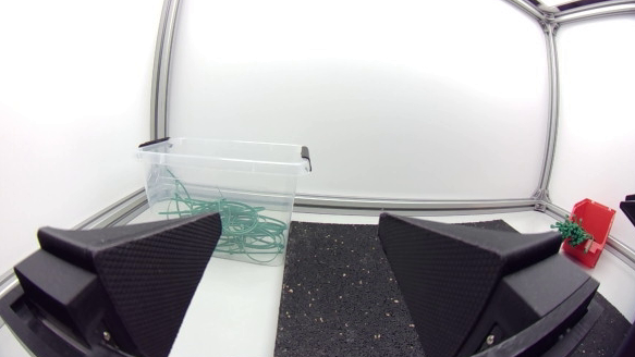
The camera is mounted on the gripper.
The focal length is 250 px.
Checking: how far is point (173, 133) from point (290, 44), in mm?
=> About 397 mm, straight-line.
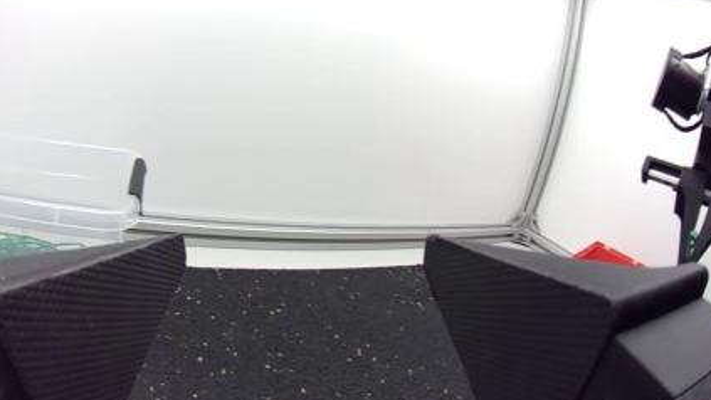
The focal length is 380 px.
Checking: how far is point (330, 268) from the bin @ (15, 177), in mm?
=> About 514 mm, straight-line.
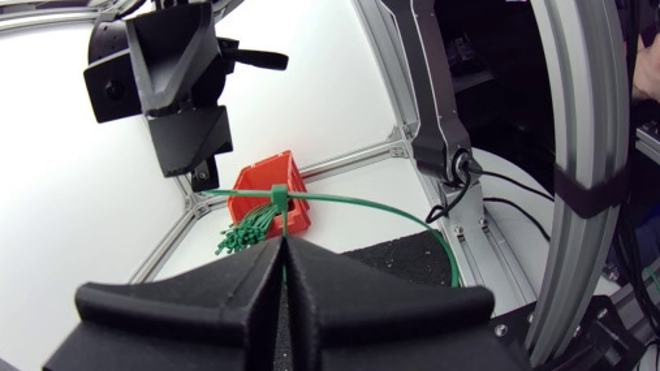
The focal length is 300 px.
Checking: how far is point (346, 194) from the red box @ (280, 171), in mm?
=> About 183 mm, straight-line.
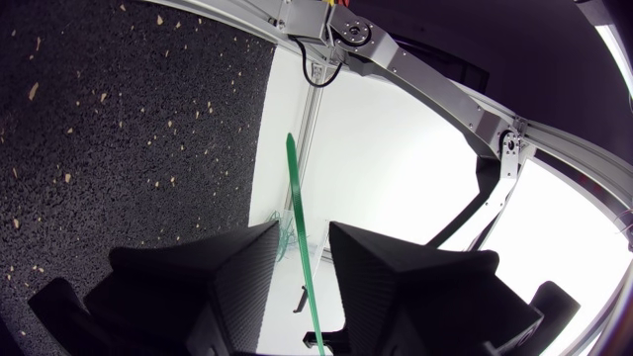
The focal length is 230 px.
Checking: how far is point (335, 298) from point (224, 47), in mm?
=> About 813 mm, straight-line.
